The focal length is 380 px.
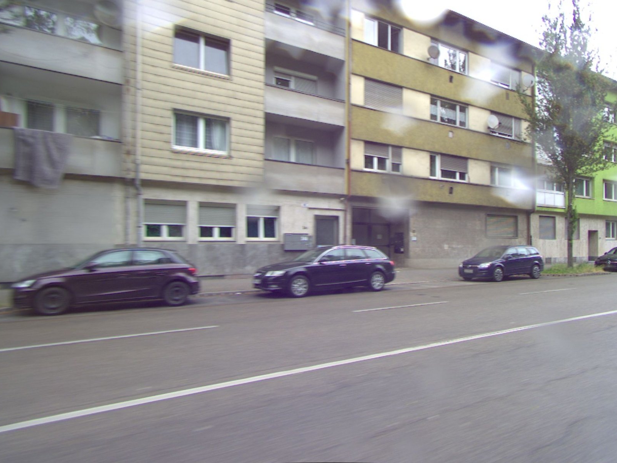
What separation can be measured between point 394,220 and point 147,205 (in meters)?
12.2

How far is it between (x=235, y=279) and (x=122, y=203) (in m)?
4.60

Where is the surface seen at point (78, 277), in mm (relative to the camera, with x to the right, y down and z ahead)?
(-5043, 986, 8699)

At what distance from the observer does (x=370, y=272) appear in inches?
482

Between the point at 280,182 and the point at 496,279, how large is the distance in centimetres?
927

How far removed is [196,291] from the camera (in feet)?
36.1

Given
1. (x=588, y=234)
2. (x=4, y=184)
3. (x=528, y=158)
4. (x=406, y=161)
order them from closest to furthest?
(x=4, y=184)
(x=406, y=161)
(x=528, y=158)
(x=588, y=234)

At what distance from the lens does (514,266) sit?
1591 centimetres

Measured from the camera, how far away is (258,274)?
1108cm

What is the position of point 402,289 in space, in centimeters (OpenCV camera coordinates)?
(280, 166, 1120)

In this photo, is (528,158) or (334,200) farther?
(528,158)

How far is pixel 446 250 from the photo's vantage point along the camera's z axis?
20.5 m

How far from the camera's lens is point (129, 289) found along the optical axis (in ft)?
29.9

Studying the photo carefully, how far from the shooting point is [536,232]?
24.5 meters

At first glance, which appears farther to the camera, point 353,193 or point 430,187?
point 430,187

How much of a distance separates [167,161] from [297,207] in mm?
5351

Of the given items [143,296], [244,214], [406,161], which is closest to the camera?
[143,296]

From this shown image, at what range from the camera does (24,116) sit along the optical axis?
43.0 ft

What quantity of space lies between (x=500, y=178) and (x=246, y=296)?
63.6 ft

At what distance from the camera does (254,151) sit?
49.7ft

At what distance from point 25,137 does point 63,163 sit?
3.68 feet

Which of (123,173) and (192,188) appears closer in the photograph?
(123,173)

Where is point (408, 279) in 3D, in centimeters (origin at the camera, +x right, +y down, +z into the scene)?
(394, 180, 1474)
